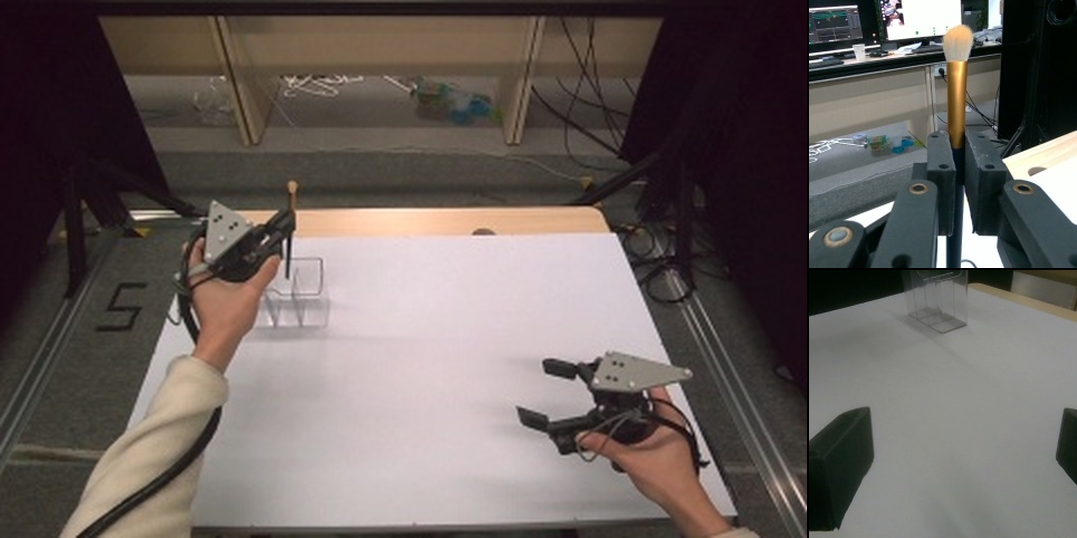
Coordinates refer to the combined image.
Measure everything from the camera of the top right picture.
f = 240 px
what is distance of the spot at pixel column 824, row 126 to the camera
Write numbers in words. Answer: one hundred forty-four centimetres
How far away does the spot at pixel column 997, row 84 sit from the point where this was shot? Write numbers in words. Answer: one hundred eighty-five centimetres
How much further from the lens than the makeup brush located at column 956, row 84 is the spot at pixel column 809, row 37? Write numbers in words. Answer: one hundred forty-four centimetres
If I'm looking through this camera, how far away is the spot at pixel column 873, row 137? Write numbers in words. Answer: two hundred six centimetres
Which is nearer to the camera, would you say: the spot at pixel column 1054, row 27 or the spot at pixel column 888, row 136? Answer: the spot at pixel column 1054, row 27
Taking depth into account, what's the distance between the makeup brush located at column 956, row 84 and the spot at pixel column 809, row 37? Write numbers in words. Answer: one hundred seventy-nine centimetres
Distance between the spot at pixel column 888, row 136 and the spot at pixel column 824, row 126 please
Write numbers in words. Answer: seventy-seven centimetres
